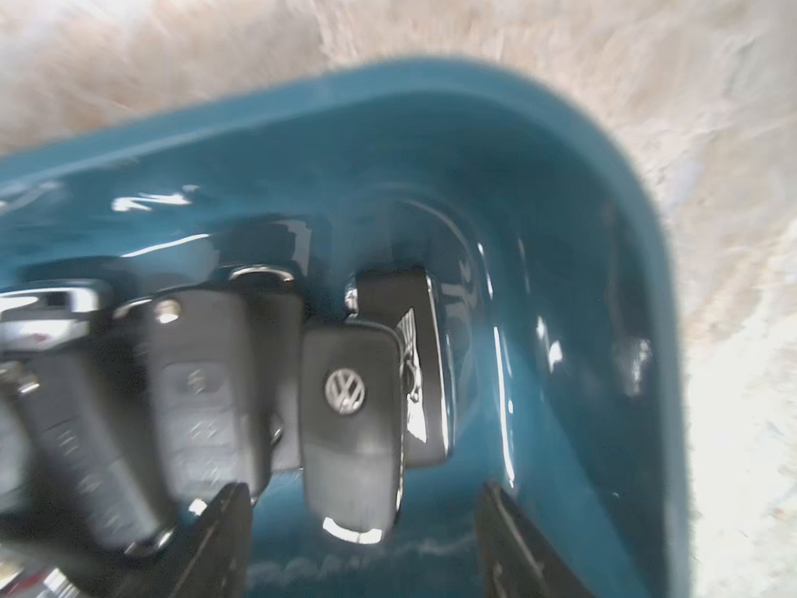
How far forward along the tool axis does the car key @ x=350, y=423 sit relative to the gripper's fingertips? Use inches. Just the number.
0.9
